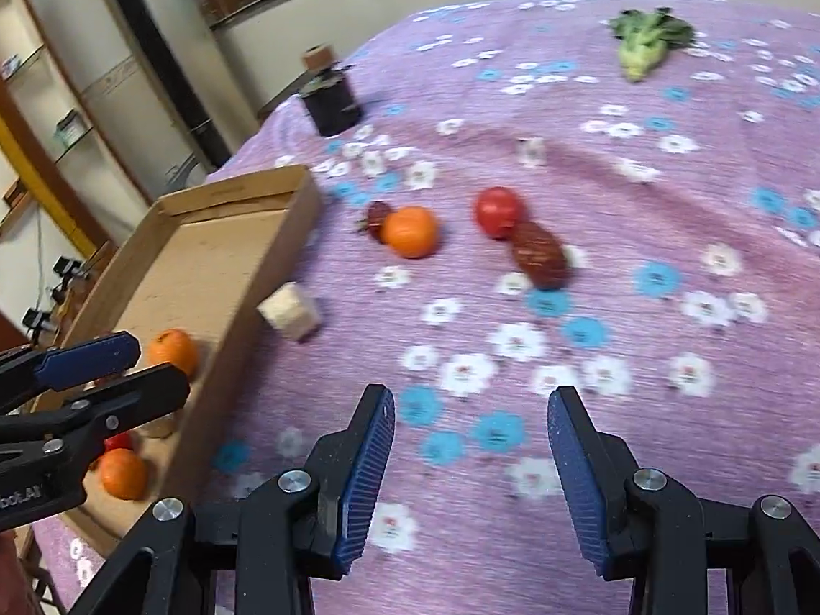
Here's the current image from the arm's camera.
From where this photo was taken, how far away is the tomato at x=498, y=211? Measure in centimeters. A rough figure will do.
25 centimeters.

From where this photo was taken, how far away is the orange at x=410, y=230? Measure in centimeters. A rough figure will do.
26 centimeters.

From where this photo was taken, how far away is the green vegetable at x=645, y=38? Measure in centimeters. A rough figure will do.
36 centimeters.

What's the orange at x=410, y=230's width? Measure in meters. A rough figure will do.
0.04 meters.

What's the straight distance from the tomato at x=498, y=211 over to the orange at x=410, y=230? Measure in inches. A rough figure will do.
2 inches.

